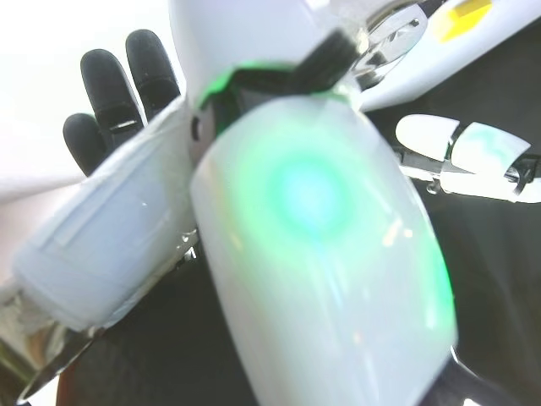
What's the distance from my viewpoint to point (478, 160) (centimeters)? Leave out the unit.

19.5

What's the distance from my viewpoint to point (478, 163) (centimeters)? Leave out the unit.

19.6

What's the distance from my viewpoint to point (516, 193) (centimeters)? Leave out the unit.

19.4

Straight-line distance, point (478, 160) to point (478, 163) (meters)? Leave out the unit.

0.003

